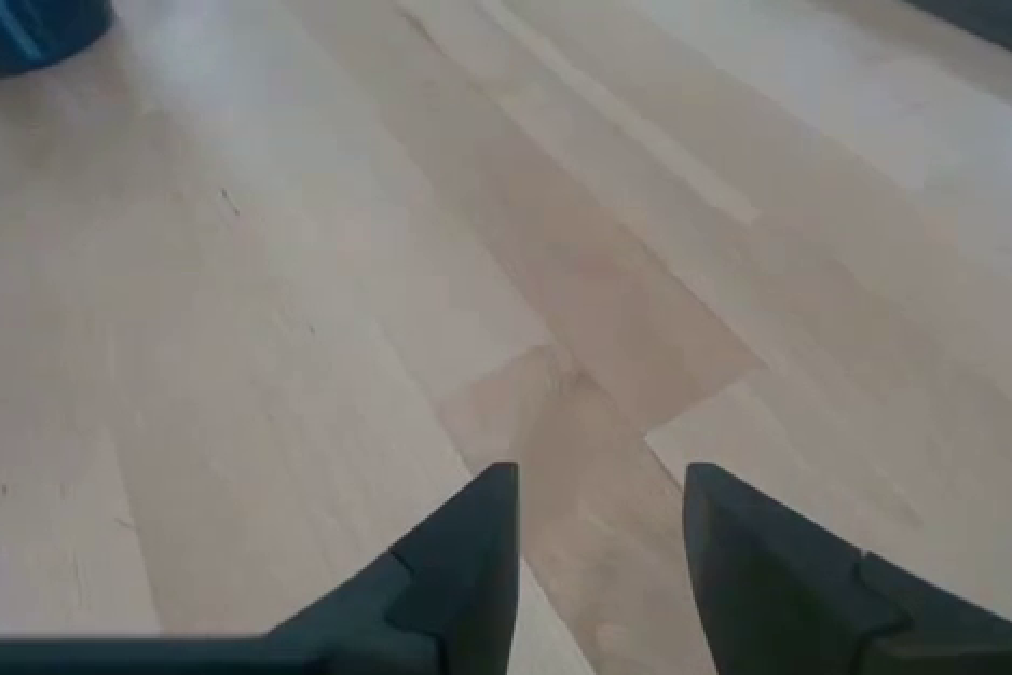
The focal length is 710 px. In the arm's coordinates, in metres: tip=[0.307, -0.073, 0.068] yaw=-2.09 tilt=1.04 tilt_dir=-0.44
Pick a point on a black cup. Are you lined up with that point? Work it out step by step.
Black cup: pixel (5, 35)
Going straight down, the gripper lands at: (633, 671)
Error right in the image ≈ -0.298 m
Error up in the image ≈ 0.314 m
Image right, in the arm's axes = (cos(yaw), sin(yaw)) = (cos(-2.09), sin(-2.09)) = (-0.496, -0.868)
Image up, in the arm's axes = (-sin(yaw), cos(yaw)) = (0.868, -0.496)
Move = error right × image right + error up × image up = -0.298 × (-0.496, -0.868) + 0.314 × (0.868, -0.496) = (0.420, 0.103) m
Goal = tip + move = (0.307, -0.073) + (0.420, 0.103) = (0.727, 0.030) m
Length of the move = √(0.420² + 0.103²) = 0.432 m
Lined up (within 0.02 m)? 0.432 ≥ 0.02, so no
